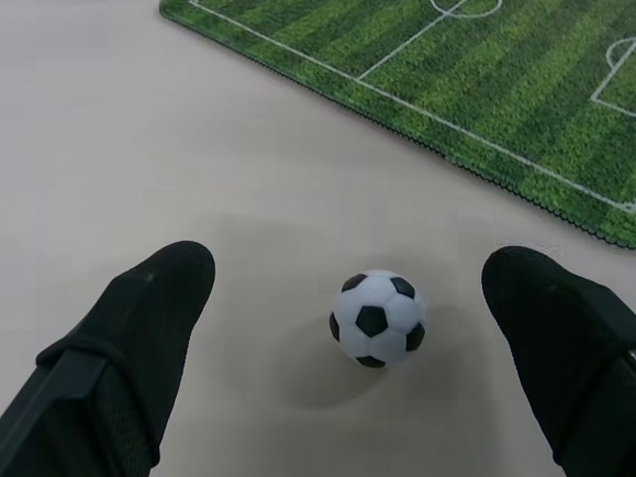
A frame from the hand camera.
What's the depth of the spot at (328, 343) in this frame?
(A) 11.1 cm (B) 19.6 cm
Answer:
A
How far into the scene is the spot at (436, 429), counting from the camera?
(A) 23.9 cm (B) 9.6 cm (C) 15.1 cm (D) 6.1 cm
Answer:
B
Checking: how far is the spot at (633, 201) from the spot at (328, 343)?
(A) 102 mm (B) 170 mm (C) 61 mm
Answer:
A
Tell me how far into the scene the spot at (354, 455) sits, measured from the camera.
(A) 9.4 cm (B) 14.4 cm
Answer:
A
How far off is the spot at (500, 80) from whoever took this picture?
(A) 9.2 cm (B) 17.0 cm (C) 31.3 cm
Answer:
B
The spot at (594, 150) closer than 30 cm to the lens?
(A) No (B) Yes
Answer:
B
